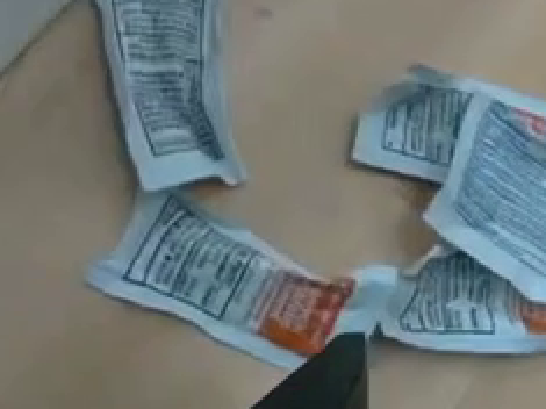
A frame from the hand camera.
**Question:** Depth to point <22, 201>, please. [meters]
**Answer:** 0.168

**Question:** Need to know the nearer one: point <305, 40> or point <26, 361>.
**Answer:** point <26, 361>

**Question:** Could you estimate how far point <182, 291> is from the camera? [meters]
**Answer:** 0.168

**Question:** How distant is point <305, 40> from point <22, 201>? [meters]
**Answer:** 0.076

